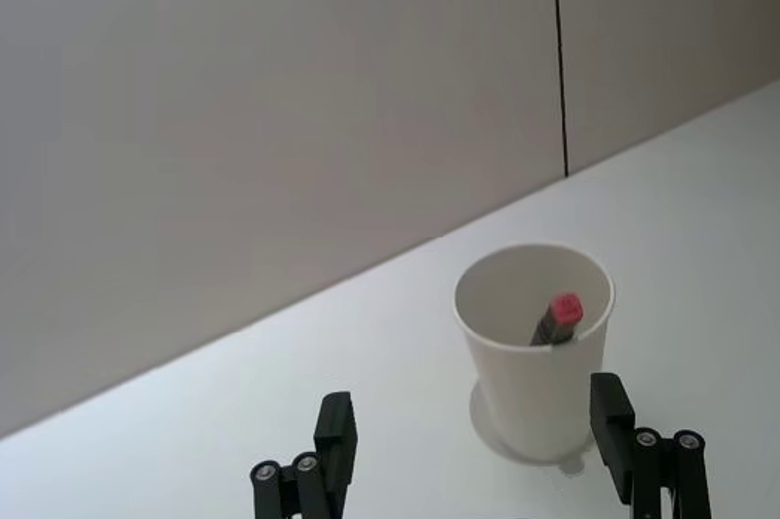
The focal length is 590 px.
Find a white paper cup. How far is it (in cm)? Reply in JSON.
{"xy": [534, 388], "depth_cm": 30.5}
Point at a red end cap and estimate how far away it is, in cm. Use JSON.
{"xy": [567, 306], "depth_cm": 25.2}
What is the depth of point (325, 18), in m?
0.433
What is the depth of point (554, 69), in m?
0.555
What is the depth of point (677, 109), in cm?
66.2
